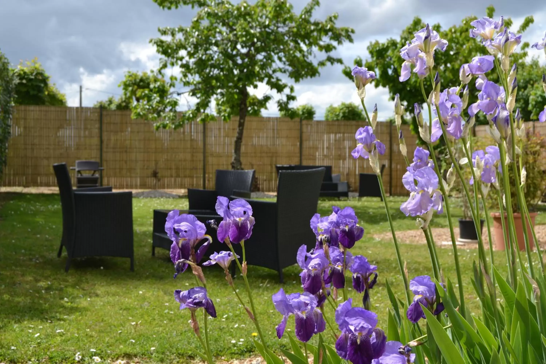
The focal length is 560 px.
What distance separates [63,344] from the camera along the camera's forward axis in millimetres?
2771

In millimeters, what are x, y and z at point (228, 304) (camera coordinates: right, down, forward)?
(-283, 783, 3570)

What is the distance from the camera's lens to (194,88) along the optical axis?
1149 cm

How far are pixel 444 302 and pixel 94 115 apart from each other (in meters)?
12.5

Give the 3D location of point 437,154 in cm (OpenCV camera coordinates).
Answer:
(309, -51, 1050)

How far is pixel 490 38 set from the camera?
1.37 meters

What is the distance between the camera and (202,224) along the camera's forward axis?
115cm

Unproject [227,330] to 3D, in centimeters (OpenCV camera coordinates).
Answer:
(-25, 80, 302)

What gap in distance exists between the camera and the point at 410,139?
13898mm

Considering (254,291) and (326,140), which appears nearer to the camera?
(254,291)

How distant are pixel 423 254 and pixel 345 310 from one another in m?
4.67

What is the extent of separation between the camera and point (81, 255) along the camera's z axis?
436 cm

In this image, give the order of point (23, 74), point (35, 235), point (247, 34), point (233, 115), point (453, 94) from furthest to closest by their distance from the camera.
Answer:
1. point (23, 74)
2. point (233, 115)
3. point (247, 34)
4. point (35, 235)
5. point (453, 94)

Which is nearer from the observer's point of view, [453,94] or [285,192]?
[453,94]

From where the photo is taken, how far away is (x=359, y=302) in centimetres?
356

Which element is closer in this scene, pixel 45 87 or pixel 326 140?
pixel 326 140

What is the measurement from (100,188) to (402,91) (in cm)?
829

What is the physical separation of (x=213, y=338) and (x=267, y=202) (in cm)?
137

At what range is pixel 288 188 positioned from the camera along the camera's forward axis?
399 centimetres

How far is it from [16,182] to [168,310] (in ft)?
33.6

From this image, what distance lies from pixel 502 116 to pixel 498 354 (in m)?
0.47

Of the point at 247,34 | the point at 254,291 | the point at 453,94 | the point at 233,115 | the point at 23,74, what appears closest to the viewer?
the point at 453,94

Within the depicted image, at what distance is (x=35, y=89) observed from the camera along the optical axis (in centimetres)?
1675
